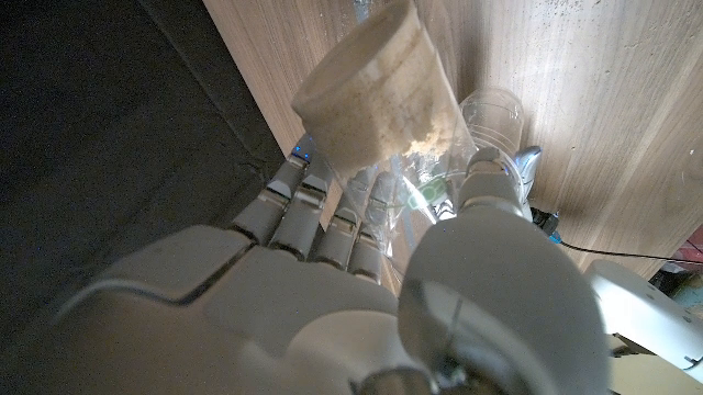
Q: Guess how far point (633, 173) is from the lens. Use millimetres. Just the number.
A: 359
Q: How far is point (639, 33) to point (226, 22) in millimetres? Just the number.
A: 562
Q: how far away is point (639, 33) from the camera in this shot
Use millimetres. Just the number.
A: 263
